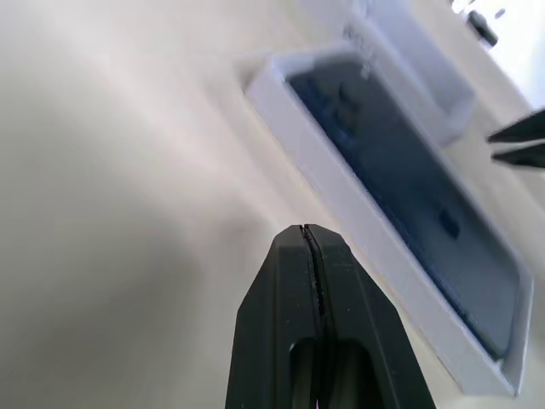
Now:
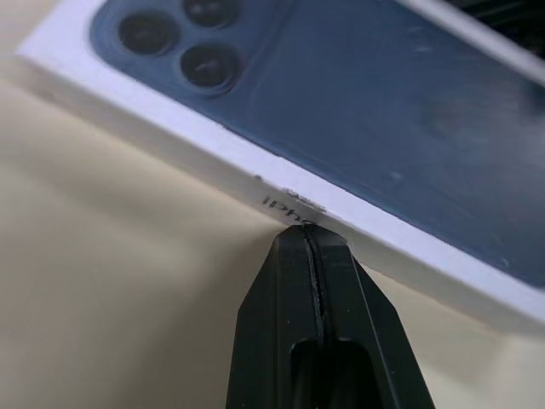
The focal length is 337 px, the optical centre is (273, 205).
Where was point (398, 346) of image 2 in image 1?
on the gripper
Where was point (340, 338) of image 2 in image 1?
on the gripper
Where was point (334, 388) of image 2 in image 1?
on the gripper
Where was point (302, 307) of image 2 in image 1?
on the gripper
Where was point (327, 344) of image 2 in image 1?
on the gripper
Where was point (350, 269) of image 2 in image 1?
on the gripper
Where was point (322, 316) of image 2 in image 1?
on the gripper
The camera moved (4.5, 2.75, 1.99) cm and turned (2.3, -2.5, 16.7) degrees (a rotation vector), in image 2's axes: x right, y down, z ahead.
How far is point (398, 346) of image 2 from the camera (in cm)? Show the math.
Match in image 1: it moves with the camera, so can't triangulate
Depth by eye: about 5.8 cm
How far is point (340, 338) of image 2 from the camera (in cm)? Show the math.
Match in image 1: it moves with the camera, so can't triangulate
Depth by eye: about 5.7 cm
